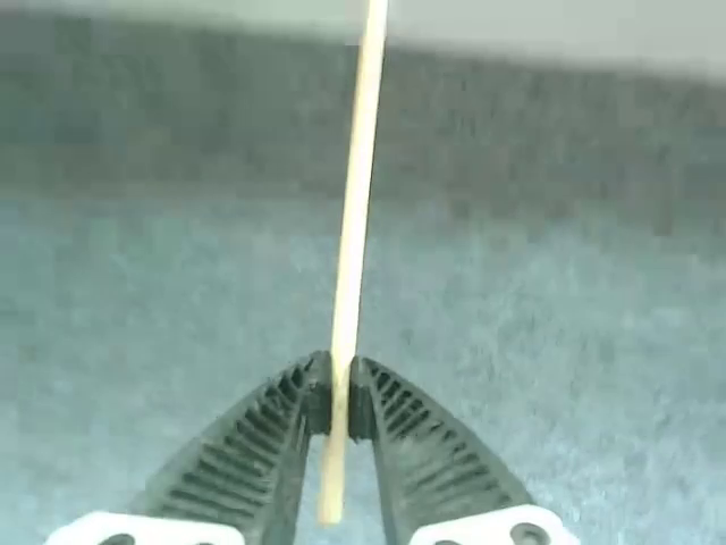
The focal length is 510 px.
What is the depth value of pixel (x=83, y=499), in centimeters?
around 24.0cm

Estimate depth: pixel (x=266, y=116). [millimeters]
around 313mm

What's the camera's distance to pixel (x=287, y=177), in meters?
around 0.298m

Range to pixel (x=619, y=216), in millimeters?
around 308mm

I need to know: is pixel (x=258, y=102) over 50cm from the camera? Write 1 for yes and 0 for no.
0

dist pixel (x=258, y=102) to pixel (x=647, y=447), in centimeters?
around 29.4cm

